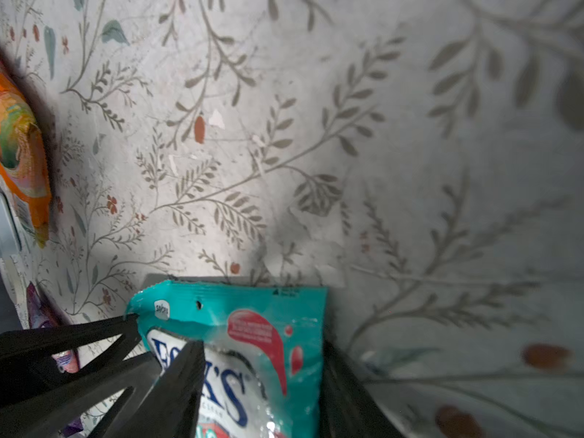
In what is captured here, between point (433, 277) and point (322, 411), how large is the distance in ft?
0.184

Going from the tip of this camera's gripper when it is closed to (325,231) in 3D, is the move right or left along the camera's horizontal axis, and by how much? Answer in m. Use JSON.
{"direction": "right", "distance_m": 0.022}

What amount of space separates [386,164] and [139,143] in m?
0.125

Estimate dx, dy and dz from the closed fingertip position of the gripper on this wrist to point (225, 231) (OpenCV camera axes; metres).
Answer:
(-0.019, -0.044, 0.012)

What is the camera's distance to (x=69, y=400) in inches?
4.25

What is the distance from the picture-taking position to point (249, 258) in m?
0.104

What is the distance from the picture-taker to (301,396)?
86 millimetres

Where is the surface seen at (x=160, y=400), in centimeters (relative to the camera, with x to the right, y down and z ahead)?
(-3.5, 4.5, 6.2)

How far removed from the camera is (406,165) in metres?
0.072

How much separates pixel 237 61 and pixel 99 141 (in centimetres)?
12.4

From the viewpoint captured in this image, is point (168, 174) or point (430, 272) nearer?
point (430, 272)

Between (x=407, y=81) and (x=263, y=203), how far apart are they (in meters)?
0.057

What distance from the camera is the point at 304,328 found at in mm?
87

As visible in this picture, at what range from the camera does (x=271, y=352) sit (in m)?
0.089

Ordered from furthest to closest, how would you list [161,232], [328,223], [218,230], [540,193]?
[161,232] > [218,230] > [328,223] > [540,193]

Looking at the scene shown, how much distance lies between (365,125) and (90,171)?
189mm

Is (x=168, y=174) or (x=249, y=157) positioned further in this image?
(x=168, y=174)

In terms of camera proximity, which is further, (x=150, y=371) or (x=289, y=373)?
(x=150, y=371)

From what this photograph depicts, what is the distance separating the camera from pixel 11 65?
0.656ft

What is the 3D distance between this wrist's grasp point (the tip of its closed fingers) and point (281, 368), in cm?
1.1

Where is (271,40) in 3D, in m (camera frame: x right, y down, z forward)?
(-0.007, -0.055, 0.080)

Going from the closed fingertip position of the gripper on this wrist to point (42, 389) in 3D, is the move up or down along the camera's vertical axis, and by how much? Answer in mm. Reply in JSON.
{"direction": "down", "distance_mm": 46}

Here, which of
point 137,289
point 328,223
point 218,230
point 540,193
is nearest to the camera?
point 540,193

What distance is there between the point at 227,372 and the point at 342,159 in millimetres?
87

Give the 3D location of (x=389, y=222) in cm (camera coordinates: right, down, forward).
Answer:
(2.8, 0.1, 7.8)

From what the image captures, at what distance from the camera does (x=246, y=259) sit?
105mm

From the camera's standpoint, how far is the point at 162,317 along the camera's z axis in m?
0.134
